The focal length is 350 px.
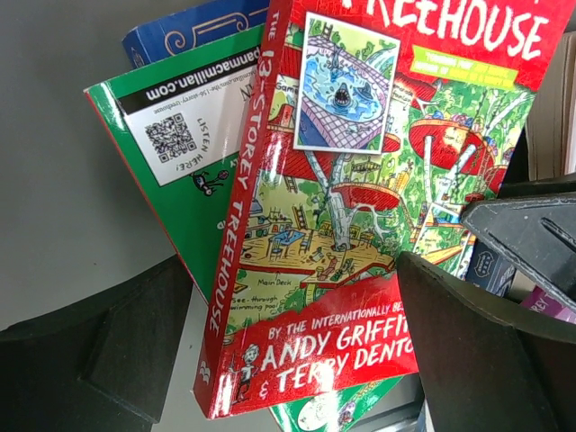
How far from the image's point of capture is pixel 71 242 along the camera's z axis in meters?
0.142

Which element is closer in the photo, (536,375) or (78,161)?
(536,375)

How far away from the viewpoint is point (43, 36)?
12.0 cm

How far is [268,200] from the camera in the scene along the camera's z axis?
0.109 m

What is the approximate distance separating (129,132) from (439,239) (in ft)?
0.433

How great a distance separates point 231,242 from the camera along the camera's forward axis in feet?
0.366

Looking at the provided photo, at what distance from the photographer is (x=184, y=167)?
10.8 cm

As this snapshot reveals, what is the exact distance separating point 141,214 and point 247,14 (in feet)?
0.299

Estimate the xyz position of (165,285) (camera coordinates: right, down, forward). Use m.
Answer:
(-0.043, 0.023, 0.117)

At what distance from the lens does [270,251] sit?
0.115 meters

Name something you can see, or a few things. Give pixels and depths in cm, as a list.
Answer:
- green book (171, 153): 10.5 cm
- blue book (198, 22): 11.9 cm

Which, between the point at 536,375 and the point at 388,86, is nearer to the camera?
the point at 536,375

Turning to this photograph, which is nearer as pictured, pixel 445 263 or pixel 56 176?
pixel 56 176

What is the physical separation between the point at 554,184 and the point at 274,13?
0.167 meters

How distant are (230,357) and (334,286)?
0.146 ft

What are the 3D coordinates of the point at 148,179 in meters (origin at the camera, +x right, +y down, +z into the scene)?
(-0.043, -0.011, 0.104)

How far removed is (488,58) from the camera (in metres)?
0.138

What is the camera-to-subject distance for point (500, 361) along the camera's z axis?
73 mm
